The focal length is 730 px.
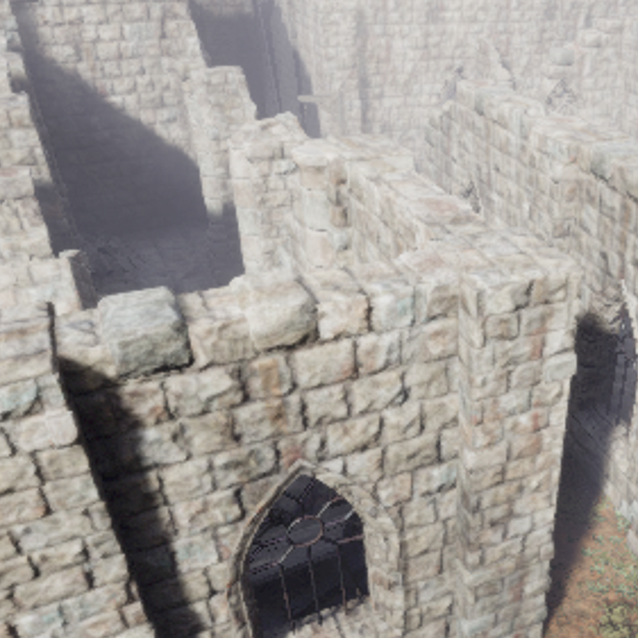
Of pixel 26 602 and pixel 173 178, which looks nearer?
pixel 26 602

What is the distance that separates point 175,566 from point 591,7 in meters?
30.0

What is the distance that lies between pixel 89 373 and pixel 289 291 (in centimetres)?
186

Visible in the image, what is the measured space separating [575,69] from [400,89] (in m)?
6.78

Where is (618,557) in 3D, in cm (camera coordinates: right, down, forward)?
(527, 420, 1162)

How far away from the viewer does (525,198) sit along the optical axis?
587 inches

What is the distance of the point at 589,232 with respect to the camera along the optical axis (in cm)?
1250

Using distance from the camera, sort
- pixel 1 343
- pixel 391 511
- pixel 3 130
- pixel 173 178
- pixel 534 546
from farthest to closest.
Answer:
pixel 173 178
pixel 3 130
pixel 534 546
pixel 391 511
pixel 1 343

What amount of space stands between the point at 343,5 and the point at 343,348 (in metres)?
23.6

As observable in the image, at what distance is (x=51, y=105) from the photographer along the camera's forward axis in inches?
981

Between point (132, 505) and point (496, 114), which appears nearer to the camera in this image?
point (132, 505)

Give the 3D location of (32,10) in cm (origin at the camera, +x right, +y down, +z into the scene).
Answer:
(-743, -820, 2386)

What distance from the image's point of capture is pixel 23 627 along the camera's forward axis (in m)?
7.19

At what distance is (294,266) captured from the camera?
15890mm

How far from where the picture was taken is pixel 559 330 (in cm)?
759

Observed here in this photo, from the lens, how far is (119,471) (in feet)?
23.6

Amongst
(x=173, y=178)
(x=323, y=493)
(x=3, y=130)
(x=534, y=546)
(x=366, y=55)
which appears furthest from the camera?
(x=366, y=55)

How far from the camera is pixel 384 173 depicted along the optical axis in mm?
10629

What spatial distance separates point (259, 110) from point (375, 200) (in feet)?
112

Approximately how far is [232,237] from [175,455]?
15.1 meters

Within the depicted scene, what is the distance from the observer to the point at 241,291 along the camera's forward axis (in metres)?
7.23

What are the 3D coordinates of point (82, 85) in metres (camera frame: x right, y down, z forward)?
(-6.55, -6.62, 24.90)

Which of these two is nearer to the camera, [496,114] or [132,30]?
[496,114]
